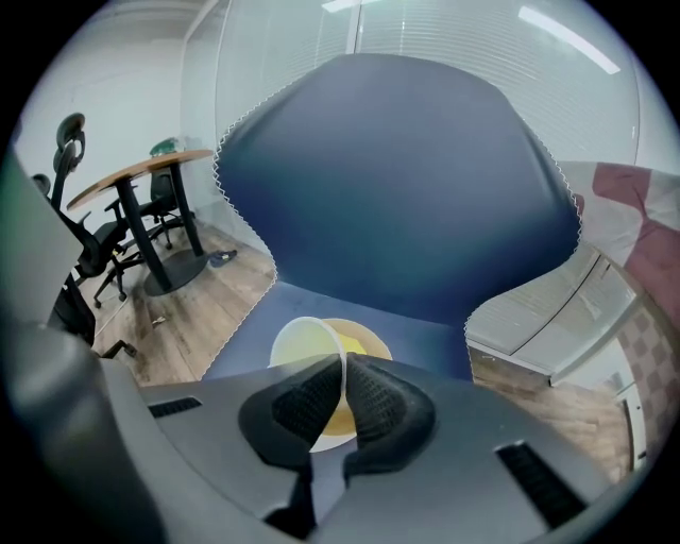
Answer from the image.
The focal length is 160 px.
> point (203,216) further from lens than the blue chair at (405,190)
yes
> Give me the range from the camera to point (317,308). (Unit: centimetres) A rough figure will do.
27 cm
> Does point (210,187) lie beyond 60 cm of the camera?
yes
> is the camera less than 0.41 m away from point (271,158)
yes
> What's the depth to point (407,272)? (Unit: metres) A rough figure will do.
0.22 m
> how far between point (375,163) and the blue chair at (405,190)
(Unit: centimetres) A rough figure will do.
5 cm
